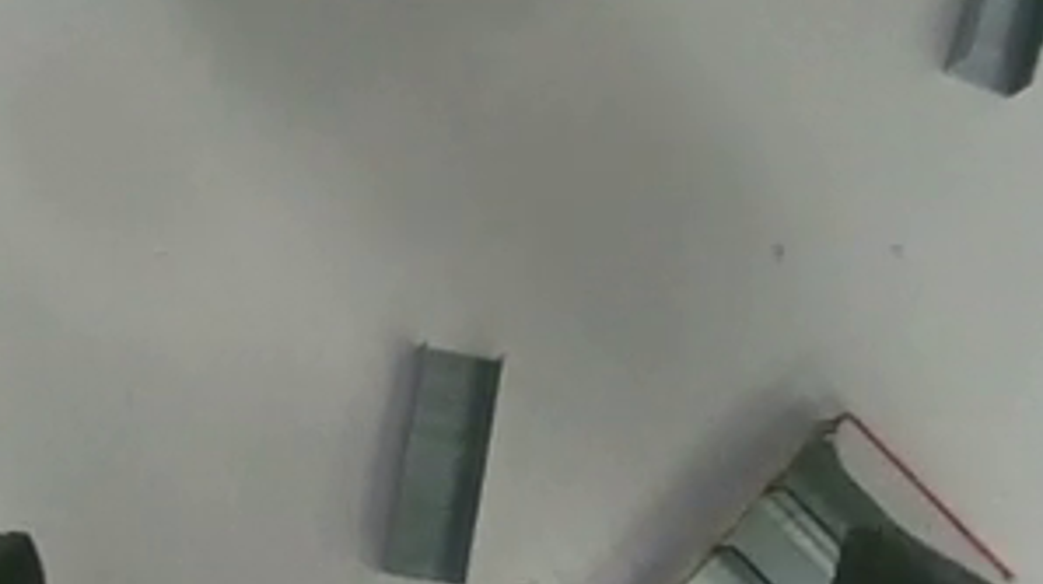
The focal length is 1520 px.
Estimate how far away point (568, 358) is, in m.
0.24
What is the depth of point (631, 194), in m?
0.25
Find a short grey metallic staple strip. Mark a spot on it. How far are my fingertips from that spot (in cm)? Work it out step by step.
Where the fingertips would meet: at (438, 561), depth ≈ 14.9 cm
Short grey metallic staple strip: at (449, 428), depth ≈ 23.7 cm
Forward = object depth - fingertip depth = 23.7 - 14.9 = 8.8 cm
Right of the fingertips ≈ 0.1 cm
Down from the fingertips ≈ -1.0 cm
Distance = √(forward² + right² + down²) = √(8.8² + 0.1² + (-1.0)²) = 8.9 cm
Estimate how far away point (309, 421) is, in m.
0.23
